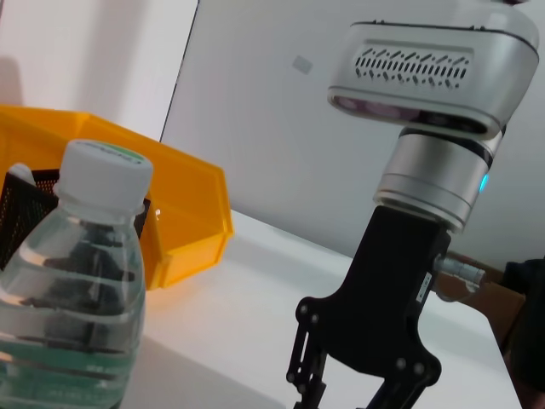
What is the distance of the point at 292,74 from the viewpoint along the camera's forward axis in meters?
0.850

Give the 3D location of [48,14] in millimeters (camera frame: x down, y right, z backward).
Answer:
(-203, -230, -553)

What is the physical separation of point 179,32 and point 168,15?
0.176 ft

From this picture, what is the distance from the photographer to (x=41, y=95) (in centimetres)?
58.8

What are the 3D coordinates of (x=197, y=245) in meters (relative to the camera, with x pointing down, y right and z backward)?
(0.036, -0.064, -0.477)

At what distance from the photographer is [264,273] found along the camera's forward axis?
2.121 ft

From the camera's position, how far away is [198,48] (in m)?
0.879

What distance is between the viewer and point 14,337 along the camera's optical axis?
0.183 metres

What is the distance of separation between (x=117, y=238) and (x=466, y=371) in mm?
492

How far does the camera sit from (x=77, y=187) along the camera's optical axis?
7.24 inches

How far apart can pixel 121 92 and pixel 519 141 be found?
7.693ft

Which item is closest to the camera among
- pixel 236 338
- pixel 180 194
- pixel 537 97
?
pixel 236 338

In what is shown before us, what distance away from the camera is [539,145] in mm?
2571

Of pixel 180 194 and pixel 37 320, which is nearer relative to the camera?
pixel 37 320

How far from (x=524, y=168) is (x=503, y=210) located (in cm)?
23.0

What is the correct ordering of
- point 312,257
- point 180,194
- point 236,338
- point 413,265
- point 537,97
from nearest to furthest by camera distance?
1. point 413,265
2. point 236,338
3. point 180,194
4. point 312,257
5. point 537,97

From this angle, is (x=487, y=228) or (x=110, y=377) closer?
(x=110, y=377)

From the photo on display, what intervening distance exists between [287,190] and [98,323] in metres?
0.705

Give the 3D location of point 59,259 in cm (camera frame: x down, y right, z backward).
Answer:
(1.9, -7.4, -18.8)

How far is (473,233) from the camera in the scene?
2.708m

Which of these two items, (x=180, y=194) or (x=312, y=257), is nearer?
(x=180, y=194)

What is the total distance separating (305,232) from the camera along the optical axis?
891mm

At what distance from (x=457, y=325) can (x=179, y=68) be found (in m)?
0.596
